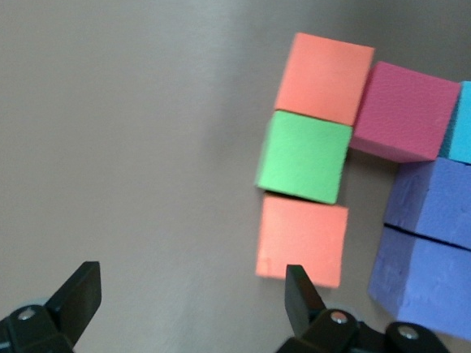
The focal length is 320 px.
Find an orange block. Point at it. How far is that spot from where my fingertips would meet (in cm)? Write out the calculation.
Where the fingertips would meet: at (193, 280), depth ≈ 16.4 cm
Orange block: at (326, 73), depth ≈ 24.1 cm
Forward = object depth - fingertip depth = 24.1 - 16.4 = 7.7 cm
Right of the fingertips ≈ 9.7 cm
Down from the fingertips ≈ -13.0 cm
Straight-line distance = √(forward² + right² + down²) = √(7.7² + 9.7² + (-13.0)²) = 18.0 cm
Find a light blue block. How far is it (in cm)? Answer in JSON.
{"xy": [455, 149], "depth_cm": 22.7}
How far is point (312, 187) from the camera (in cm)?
23.9
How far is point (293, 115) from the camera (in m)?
0.242
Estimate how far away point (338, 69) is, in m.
0.240
